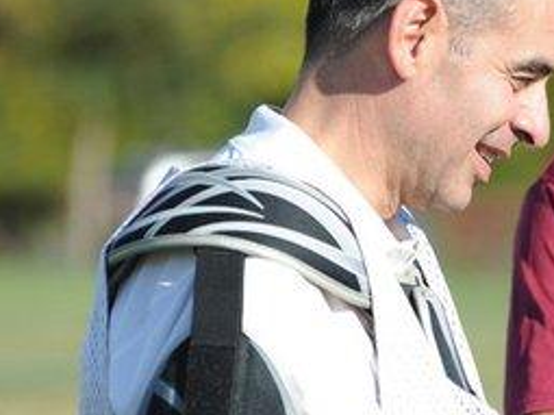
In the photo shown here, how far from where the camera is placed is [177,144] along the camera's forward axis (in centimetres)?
5439

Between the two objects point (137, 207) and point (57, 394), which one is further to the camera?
point (57, 394)

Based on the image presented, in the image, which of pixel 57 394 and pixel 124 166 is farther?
pixel 124 166

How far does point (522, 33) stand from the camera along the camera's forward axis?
12.4ft

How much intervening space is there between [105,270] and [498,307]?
33142mm

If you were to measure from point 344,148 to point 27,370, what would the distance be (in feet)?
80.4

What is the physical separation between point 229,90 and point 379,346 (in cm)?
5163

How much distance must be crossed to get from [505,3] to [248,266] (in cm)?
62

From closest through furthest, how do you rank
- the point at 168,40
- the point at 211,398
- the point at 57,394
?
1. the point at 211,398
2. the point at 57,394
3. the point at 168,40

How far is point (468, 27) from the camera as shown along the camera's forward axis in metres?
3.72

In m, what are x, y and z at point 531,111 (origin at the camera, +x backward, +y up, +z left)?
(-3.87, 0.13, -0.35)

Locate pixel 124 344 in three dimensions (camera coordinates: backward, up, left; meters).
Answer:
(-3.41, -0.16, 0.18)

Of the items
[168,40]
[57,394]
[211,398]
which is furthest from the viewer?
[168,40]

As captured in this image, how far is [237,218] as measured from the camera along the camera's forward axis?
340cm

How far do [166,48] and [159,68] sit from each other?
48 cm

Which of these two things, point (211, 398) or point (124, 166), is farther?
point (124, 166)

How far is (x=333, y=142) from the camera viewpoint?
147 inches

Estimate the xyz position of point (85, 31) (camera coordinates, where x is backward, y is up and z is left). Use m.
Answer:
(-54.78, 3.39, 3.68)

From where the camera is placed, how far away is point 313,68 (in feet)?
12.3

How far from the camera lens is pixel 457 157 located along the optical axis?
12.4 ft

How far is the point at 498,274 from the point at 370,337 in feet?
152

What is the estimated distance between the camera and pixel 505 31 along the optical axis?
3757 mm

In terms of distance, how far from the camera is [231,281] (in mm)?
3328
